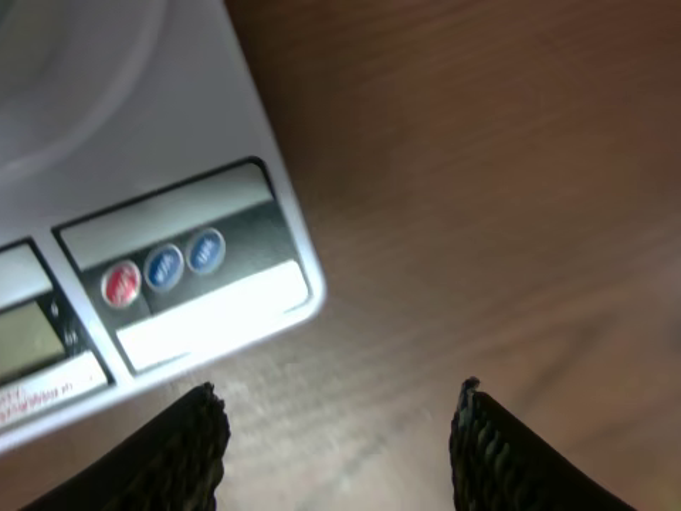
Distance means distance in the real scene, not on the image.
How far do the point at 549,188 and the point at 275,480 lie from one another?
0.571 feet

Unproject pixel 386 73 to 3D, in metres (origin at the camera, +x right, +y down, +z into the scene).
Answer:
(0.018, -0.071, 0.180)

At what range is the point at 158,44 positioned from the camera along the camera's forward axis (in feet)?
0.446

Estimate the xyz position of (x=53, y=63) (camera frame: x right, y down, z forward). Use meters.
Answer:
(-0.073, -0.049, 0.117)

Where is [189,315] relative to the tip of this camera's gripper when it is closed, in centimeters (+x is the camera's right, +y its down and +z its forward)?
(-5.1, -1.3, 6.2)

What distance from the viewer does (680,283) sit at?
233 mm

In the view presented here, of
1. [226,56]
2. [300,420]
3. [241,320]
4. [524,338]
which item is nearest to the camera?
[226,56]

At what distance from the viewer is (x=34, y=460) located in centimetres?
16.7

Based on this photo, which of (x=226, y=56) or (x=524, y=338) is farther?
(x=524, y=338)

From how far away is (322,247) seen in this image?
18.3 centimetres

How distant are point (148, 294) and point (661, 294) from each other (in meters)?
0.240

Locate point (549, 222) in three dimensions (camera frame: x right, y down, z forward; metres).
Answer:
(0.095, -0.015, 0.208)

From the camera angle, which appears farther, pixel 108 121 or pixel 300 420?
pixel 300 420

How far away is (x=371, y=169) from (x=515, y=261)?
80mm

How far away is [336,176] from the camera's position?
18.0 cm

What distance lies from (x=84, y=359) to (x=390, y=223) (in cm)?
12.1

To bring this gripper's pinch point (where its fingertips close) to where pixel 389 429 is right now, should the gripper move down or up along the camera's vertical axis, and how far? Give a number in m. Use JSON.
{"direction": "down", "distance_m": 0.043}

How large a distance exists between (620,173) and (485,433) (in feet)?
0.599

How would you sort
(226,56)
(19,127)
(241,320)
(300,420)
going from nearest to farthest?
(19,127), (226,56), (241,320), (300,420)

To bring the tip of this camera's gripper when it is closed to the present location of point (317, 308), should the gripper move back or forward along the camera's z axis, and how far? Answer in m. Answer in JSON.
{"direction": "forward", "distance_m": 0.076}

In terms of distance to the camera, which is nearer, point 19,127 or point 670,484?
point 19,127

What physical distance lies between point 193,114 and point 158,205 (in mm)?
30

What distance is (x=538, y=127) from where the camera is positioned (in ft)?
0.655

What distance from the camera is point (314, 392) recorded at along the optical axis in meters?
0.191

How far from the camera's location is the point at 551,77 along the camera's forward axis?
19.8 centimetres

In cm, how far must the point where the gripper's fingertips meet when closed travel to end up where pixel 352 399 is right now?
10.4

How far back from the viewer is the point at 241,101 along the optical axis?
0.479 feet
